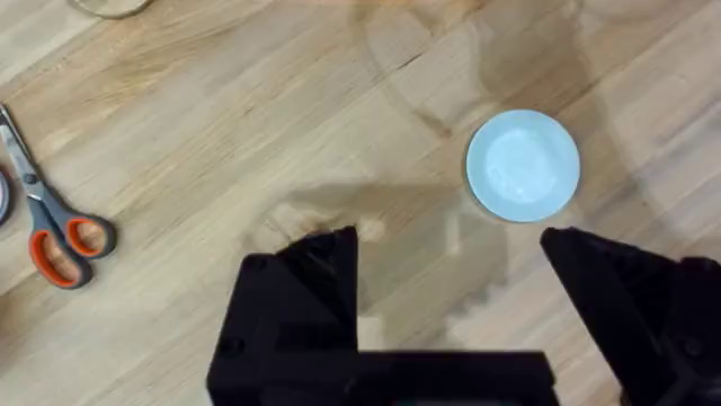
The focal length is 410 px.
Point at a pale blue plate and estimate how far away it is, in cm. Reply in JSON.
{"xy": [522, 159], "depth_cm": 41.9}
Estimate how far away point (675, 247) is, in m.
0.419
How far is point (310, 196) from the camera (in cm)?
42.2
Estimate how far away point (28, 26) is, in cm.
43.3
